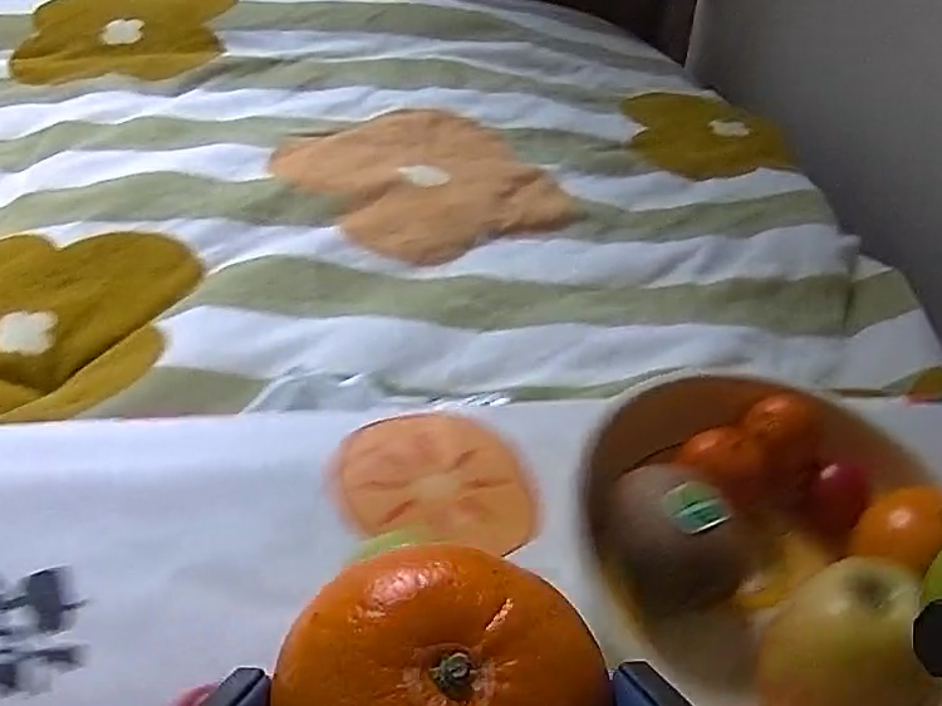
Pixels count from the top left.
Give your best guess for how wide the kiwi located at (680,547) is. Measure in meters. 0.046 meters or so.
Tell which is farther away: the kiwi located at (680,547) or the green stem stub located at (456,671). Looks like the kiwi.
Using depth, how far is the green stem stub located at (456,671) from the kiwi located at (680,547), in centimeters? Roughly 21.0 centimeters in a straight line.
